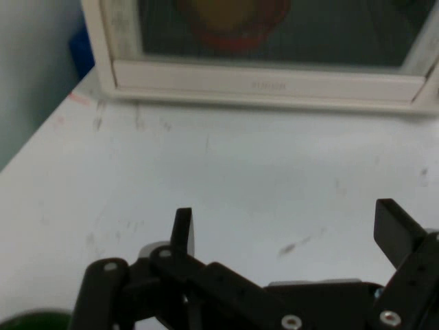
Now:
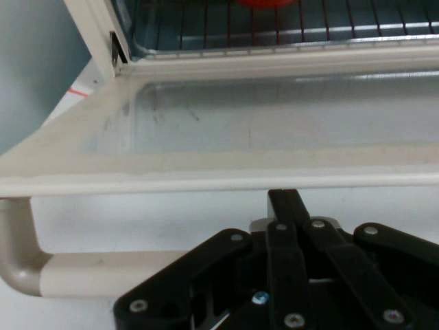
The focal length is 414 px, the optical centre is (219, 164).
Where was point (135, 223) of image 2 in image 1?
[126, 186]
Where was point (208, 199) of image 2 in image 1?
[180, 175]
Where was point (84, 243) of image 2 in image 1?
[88, 197]
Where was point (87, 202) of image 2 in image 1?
[90, 171]
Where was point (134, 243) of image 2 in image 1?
[125, 199]
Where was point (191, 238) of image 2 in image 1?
[166, 198]
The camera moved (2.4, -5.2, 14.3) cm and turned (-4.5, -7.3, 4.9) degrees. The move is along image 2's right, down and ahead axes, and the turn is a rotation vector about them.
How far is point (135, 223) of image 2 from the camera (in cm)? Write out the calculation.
Match in image 1: (126, 186)
Lens distortion: small
Without the rotation = (126, 186) rotated by (4.5, 7.3, -4.9) degrees = (181, 159)
Shift in y = 159 - 223 = -64 px
Pixels from centre = 159 - 164 = -5 px
Depth = (focal length × move down - pixels from centre × move ahead) / shift = (414 × (-5.2) - (-5) × 14.3) / (-64) = (-2152.8 - (-71.5)) / (-64) = -2081.3 / (-64) = 32.5 cm
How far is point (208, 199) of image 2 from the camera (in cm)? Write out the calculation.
Match in image 1: (180, 175)
Lens distortion: small
Without the rotation = (180, 175) rotated by (4.5, 7.3, -4.9) degrees = (233, 144)
Shift in y = 144 - 199 = -55 px
Pixels from centre = 144 - 164 = -20 px
Depth = (focal length × move down - pixels from centre × move ahead) / shift = (414 × (-5.2) - (-20) × 14.3) / (-55) = (-2152.8 - (-286)) / (-55) = -1866.8 / (-55) = 33.9 cm
